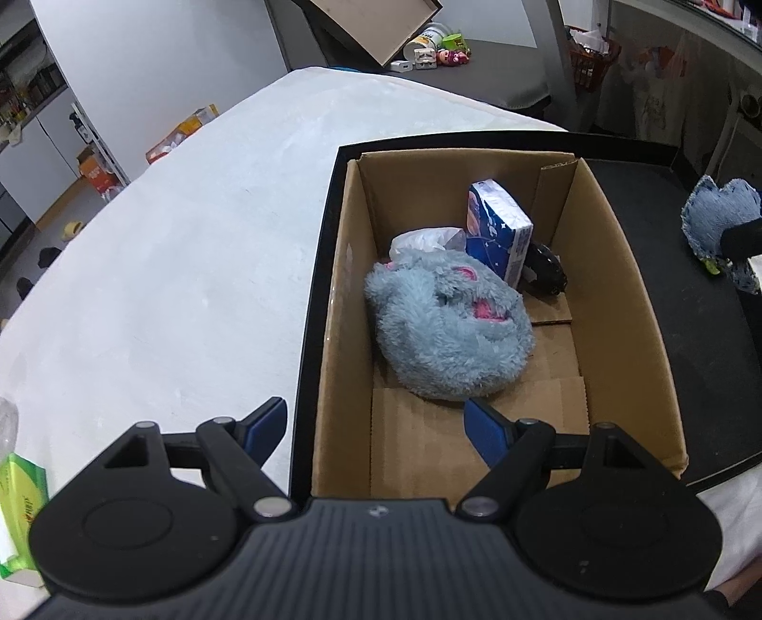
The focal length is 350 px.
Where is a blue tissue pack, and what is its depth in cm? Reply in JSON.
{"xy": [498, 231], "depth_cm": 19.7}
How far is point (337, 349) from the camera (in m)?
0.15
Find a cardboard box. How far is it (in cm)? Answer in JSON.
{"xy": [599, 365], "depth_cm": 18.5}
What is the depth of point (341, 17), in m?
0.52
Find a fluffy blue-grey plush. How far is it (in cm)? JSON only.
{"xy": [427, 300], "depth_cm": 18.4}
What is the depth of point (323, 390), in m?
0.14
